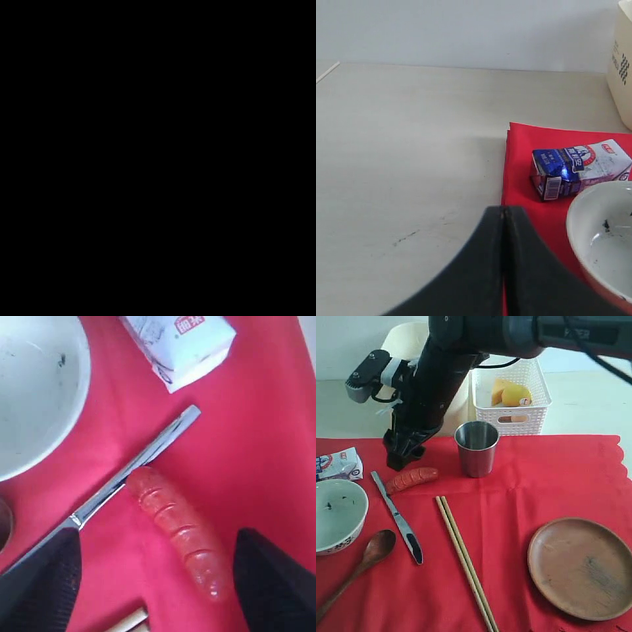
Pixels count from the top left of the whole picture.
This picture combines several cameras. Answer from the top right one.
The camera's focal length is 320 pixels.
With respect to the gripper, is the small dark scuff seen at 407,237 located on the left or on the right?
Left
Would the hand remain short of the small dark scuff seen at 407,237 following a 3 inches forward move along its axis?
Yes
